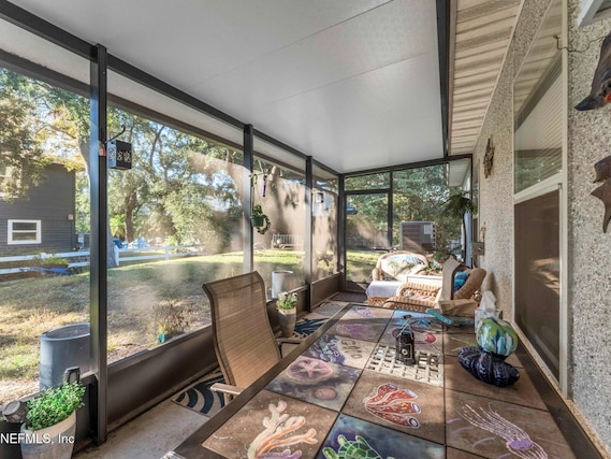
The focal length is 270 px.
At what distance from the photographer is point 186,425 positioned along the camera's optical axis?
1.94m

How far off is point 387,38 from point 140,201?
225 centimetres

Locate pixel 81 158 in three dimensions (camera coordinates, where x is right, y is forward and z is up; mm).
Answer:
(-1584, 1863, 498)

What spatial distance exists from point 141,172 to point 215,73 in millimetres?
1035

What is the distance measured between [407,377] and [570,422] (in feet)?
1.58

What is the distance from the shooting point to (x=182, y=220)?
2685 mm

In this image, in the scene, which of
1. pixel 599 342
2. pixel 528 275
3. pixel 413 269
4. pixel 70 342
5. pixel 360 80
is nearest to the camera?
pixel 599 342

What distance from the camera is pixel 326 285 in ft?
17.3

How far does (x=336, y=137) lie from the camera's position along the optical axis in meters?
3.60

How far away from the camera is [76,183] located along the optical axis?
1.85 meters

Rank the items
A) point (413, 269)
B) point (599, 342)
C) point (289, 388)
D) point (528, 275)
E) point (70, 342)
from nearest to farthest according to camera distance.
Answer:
point (599, 342), point (289, 388), point (528, 275), point (70, 342), point (413, 269)

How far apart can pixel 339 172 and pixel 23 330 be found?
16.7ft

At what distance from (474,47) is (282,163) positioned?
2753 mm

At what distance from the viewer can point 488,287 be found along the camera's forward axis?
2.56 meters

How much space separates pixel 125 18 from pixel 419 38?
5.82 ft

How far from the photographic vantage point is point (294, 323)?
11.9 feet

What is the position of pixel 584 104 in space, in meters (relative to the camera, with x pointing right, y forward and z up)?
(0.80, 0.79, 0.36)

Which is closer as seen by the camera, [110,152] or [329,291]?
[110,152]

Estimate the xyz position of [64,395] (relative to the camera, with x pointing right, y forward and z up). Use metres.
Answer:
(-1.39, 1.52, -0.95)

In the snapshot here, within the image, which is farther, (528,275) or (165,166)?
(165,166)

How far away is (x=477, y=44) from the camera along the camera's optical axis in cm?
198

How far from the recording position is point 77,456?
165 cm

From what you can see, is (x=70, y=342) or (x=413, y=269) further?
(x=413, y=269)
